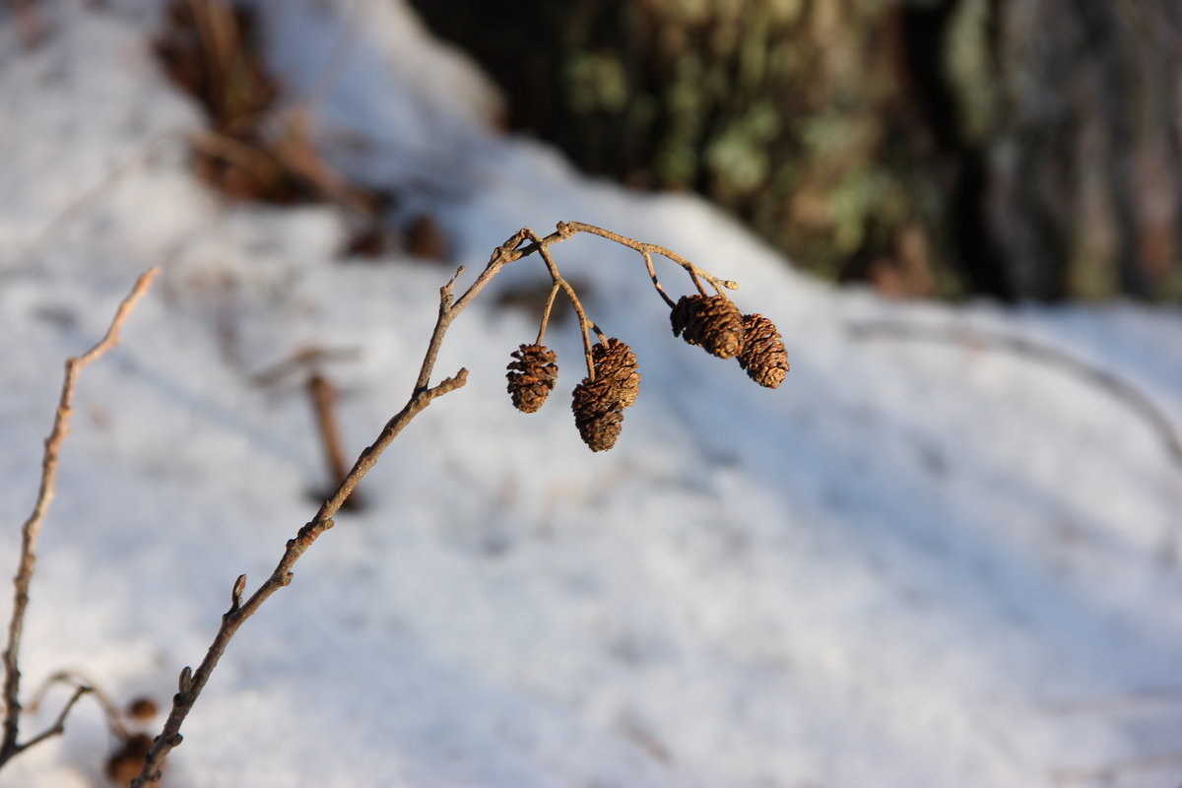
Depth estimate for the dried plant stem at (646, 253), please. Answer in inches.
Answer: 10.3 in
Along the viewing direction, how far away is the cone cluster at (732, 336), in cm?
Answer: 26.0 cm
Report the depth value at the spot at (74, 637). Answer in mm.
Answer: 345 mm
